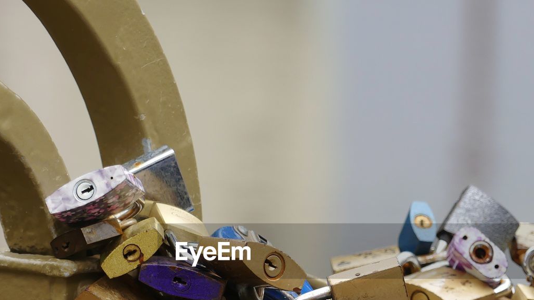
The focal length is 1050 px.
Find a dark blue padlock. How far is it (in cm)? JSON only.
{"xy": [181, 279], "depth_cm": 48.6}
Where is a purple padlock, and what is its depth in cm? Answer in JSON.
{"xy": [95, 195], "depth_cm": 49.2}
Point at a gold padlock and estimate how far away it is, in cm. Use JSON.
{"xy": [450, 294], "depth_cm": 59.4}
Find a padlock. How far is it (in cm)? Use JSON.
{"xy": [370, 296], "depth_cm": 51.7}
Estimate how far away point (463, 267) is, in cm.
61.3
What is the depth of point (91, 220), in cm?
51.0
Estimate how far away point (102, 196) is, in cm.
49.0
